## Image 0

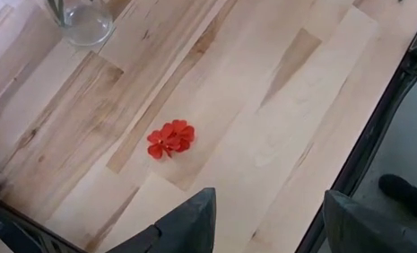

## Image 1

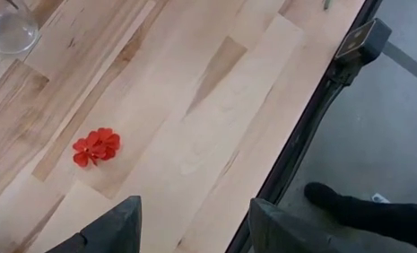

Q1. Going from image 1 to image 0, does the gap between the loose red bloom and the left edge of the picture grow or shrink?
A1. Grow.

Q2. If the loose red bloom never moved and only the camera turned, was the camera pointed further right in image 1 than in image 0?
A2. Yes.

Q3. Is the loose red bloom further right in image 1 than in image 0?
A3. No.

